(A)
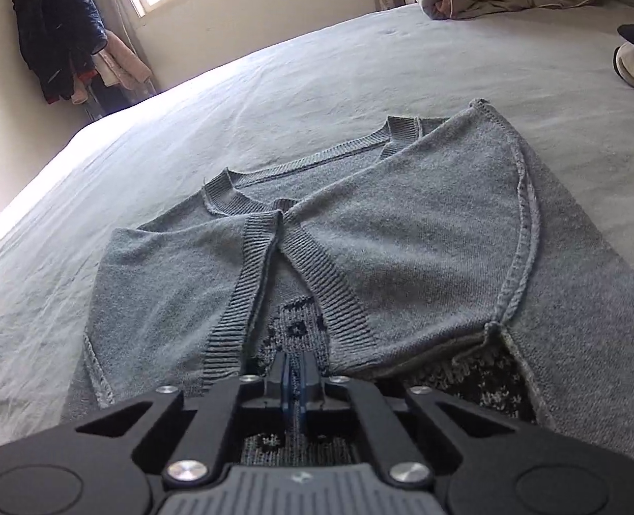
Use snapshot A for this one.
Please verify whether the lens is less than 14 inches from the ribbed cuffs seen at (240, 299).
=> Yep
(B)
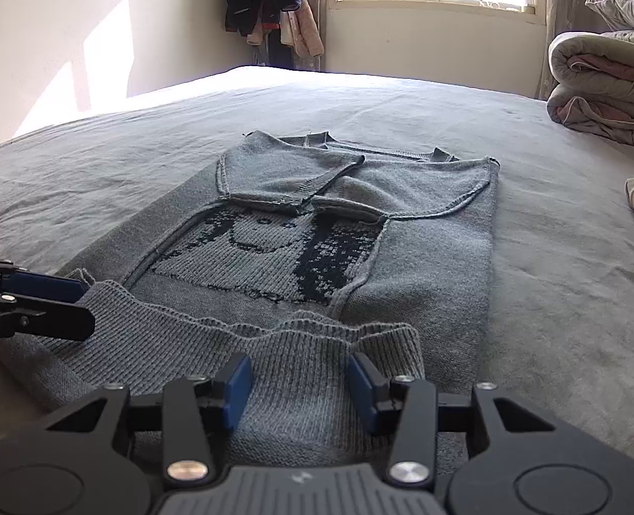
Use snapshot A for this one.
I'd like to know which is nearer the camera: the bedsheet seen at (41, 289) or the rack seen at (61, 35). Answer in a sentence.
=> The bedsheet sits closer.
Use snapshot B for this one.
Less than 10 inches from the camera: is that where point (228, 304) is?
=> Yep
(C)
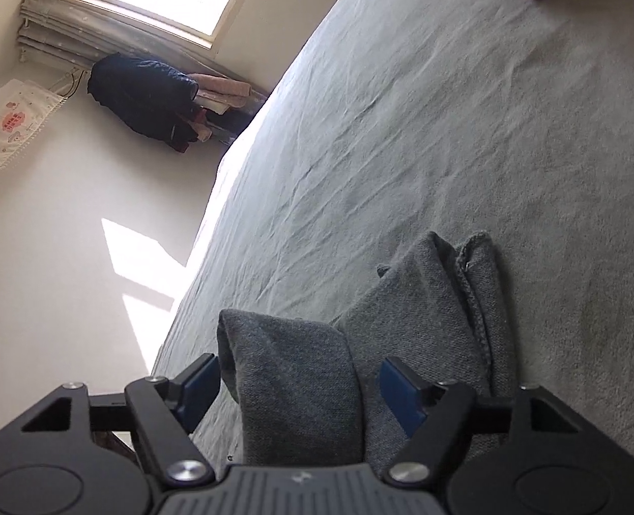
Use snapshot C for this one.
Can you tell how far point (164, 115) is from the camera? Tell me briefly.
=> Around 86 inches.
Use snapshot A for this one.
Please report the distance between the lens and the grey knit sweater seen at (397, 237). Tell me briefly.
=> Estimated at 8 inches.
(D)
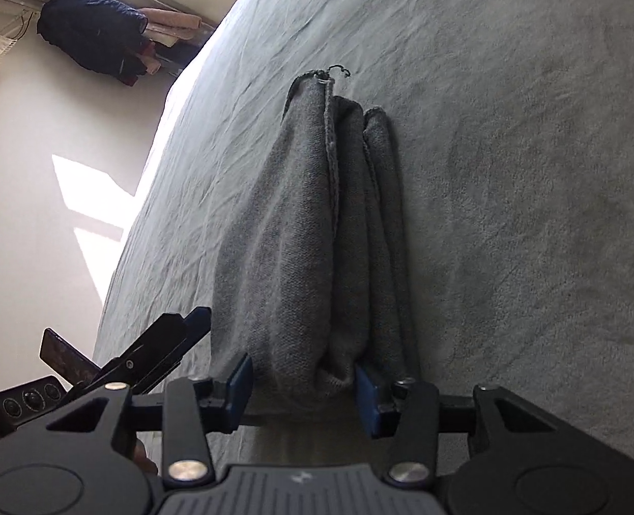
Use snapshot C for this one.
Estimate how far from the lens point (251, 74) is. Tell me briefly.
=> 93 inches.
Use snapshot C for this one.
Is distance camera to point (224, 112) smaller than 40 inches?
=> Nope
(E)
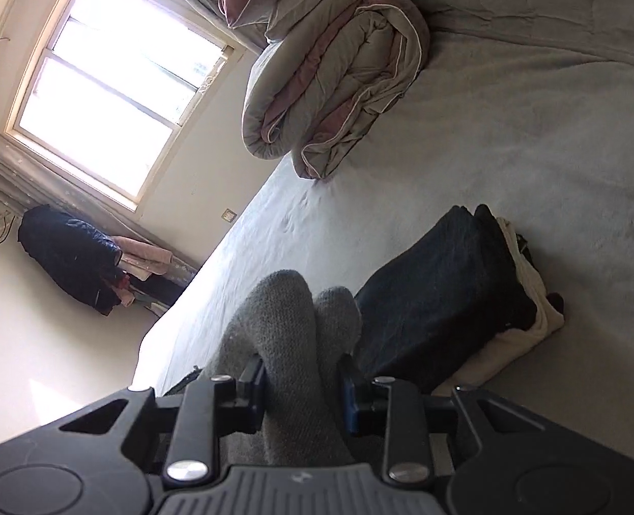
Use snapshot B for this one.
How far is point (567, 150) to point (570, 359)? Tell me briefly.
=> roughly 21 inches
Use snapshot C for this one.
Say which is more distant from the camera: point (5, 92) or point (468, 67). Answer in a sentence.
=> That would be point (5, 92).
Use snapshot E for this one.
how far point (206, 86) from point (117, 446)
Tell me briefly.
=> roughly 93 inches
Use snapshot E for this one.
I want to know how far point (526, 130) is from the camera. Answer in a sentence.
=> It's 14 inches away.
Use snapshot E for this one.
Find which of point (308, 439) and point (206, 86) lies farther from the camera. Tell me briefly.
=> Point (206, 86), I'd say.
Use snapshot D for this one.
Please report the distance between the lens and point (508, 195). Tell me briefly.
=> Depth: 6 inches.
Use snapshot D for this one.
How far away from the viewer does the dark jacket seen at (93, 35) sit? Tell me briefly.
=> Somewhere near 70 inches.
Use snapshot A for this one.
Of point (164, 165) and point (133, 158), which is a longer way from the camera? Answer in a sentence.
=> Point (133, 158) is the more distant one.
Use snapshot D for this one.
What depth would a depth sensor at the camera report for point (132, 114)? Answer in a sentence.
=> That's 84 inches.
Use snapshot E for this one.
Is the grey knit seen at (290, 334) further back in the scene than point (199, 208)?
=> Nope
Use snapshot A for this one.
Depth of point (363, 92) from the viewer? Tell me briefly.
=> Depth: 16 inches.
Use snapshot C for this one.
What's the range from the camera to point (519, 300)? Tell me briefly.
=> Looks like 6 inches.
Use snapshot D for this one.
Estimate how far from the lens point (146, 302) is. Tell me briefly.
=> About 25 inches.
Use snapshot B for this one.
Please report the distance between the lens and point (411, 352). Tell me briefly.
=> Depth: 6 inches.
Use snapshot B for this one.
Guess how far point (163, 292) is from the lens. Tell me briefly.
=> 9 inches.
